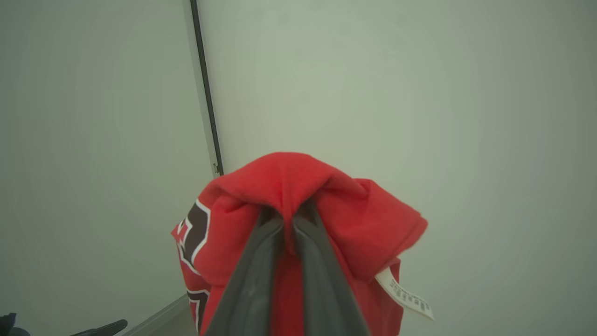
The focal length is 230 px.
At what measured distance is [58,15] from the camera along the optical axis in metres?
0.444

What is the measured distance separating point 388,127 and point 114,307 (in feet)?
2.749

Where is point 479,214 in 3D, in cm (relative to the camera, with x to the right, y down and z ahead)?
(33.1, 5.2, 41.4)

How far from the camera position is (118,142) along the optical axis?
57.0 cm

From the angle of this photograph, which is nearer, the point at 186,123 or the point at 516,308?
the point at 516,308

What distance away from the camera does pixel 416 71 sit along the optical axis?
0.416m

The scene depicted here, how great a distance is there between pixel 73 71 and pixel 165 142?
0.250m

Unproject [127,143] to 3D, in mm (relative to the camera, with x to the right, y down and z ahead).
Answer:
(-453, -114, 587)

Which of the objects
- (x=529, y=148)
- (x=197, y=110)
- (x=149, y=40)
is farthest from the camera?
(x=197, y=110)

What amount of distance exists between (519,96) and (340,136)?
0.325 m

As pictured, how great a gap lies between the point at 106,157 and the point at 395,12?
71.3 cm

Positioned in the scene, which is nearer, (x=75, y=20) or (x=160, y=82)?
(x=75, y=20)

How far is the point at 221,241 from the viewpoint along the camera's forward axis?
99 mm

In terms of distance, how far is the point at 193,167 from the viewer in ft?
2.460

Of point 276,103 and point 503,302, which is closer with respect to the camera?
point 503,302

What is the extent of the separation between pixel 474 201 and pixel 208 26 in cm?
89.2

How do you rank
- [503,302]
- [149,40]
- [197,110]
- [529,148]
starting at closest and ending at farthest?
1. [529,148]
2. [503,302]
3. [149,40]
4. [197,110]

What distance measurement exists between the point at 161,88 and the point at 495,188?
2.725ft

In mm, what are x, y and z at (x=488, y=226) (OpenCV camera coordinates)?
(343, 73, 409)

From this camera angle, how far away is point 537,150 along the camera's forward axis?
0.338m

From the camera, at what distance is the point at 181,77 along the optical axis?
694mm

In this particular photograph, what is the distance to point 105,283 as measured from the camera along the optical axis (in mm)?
573

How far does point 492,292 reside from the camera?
43.0 cm
